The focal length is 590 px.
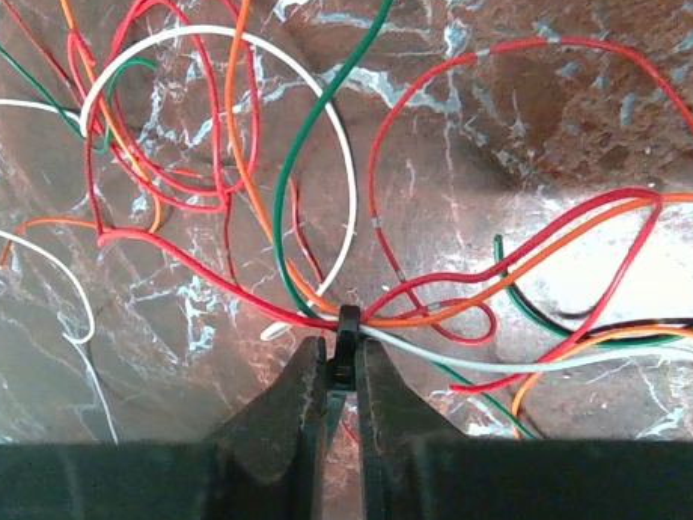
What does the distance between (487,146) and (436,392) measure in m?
0.095

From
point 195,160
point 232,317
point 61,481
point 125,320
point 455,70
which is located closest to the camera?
point 61,481

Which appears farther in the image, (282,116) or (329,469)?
(329,469)

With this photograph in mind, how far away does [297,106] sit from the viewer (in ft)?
0.599

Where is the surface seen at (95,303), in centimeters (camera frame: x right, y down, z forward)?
(-13.7, 2.4, 32.3)

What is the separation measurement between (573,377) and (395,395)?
0.327ft

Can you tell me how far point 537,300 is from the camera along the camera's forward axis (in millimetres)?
170

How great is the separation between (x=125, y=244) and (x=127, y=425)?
16.6 centimetres

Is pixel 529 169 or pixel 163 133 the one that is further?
pixel 163 133

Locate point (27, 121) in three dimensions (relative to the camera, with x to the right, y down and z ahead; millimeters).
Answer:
(-145, -63, 269)

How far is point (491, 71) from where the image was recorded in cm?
14.5

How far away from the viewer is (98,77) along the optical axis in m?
0.220

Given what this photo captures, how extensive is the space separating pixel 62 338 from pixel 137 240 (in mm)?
147

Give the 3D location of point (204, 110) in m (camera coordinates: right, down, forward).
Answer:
(-0.049, -0.051, 0.205)

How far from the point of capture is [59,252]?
316 mm

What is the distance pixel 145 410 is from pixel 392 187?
0.254 metres

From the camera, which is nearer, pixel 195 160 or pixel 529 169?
pixel 529 169

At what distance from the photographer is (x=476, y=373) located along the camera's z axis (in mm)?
196

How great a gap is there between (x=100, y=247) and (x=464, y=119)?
20.5 centimetres

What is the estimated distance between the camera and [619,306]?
0.157 meters

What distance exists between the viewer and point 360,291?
0.207 m

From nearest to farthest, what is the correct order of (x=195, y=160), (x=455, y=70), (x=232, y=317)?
(x=455, y=70) → (x=195, y=160) → (x=232, y=317)

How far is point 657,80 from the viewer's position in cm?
12.7
